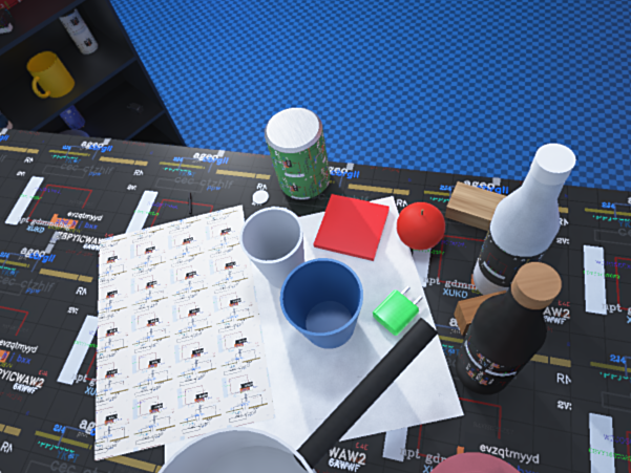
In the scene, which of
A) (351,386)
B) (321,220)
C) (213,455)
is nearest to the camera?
(213,455)

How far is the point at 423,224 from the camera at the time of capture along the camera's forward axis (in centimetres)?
59.0

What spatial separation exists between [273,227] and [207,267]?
0.397ft

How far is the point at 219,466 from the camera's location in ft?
1.734

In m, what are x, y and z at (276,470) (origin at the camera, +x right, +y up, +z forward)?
(-0.041, -0.248, 0.520)

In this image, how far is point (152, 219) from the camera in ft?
2.328

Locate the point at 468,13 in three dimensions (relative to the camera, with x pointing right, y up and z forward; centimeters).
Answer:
(62.1, 90.7, 201.5)

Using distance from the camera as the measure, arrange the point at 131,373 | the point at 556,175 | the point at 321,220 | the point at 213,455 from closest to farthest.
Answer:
the point at 556,175
the point at 213,455
the point at 131,373
the point at 321,220

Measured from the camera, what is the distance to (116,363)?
60.6 centimetres

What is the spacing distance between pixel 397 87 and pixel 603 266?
4.588 feet

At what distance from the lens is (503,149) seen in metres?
1.658

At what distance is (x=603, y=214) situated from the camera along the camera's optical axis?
2.059 ft

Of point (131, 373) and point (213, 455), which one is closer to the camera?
point (213, 455)

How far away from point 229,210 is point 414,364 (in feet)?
1.078

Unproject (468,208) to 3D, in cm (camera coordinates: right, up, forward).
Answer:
(19.4, 3.6, 62.7)

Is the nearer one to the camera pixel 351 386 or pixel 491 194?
pixel 351 386

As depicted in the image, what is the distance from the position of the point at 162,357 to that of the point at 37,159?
428 millimetres

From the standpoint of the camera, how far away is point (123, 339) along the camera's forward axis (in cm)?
62.1

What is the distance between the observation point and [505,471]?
1.498ft

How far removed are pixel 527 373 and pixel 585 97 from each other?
1516mm

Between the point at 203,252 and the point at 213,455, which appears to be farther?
the point at 203,252

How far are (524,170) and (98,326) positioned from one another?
140.5 centimetres

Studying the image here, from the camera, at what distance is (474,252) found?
62.3 cm
